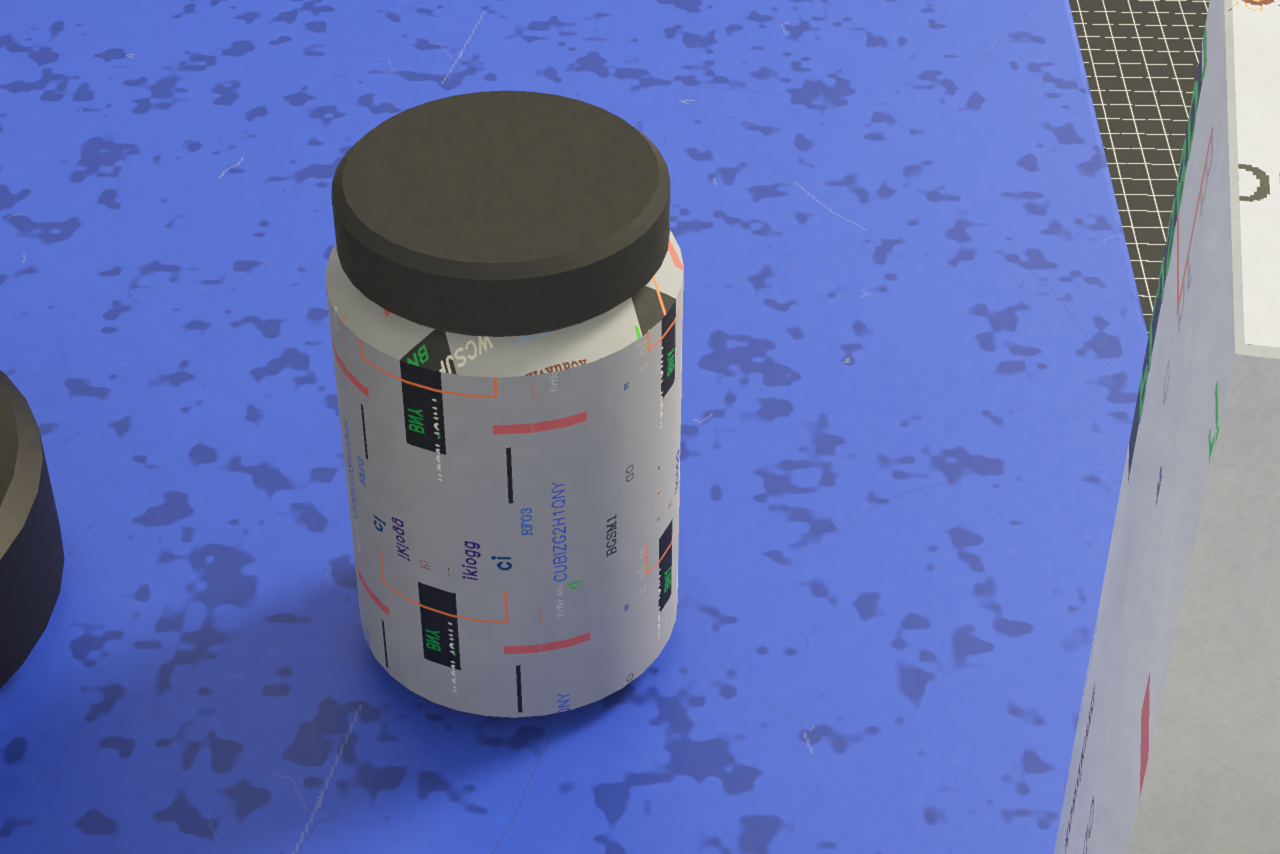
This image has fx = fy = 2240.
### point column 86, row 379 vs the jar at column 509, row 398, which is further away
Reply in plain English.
Point column 86, row 379 is the farther one.

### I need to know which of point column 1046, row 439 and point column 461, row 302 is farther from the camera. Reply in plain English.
The farther one is point column 1046, row 439.

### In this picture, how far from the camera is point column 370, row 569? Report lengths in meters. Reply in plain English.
0.420 m or so.

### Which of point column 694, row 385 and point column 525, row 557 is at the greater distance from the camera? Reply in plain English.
I'd go with point column 694, row 385.

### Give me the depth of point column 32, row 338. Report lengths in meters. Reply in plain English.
0.527 m or so.

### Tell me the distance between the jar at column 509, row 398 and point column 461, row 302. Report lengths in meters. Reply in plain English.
roughly 0.019 m

